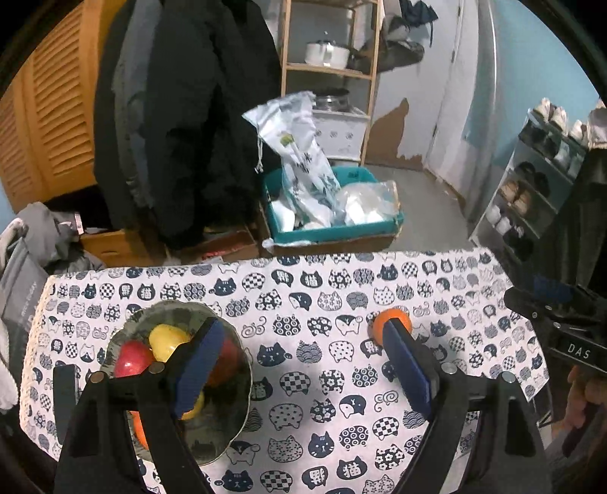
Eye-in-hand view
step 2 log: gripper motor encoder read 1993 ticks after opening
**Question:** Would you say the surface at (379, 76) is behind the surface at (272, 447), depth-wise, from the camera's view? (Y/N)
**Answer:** Y.

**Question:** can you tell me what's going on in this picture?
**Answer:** a gripper is reaching over a table with a cat-patterned cover, a bowl of fruit and a loose orange fruit, with coats, shelves and shoes in the background.

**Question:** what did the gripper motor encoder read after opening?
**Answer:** 1993 ticks

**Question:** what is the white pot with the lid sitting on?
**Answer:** a shelf of the wooden rack

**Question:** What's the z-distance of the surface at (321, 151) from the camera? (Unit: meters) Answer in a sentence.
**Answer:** That's 0.622 metres.

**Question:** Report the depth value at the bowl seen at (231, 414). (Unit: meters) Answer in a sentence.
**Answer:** It's about 0.223 metres away.

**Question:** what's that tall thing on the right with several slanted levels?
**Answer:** it's a shoe rack with pairs of shoes on it.

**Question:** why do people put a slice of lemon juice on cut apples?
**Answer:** the acid in the lemon juice slows down the browning.

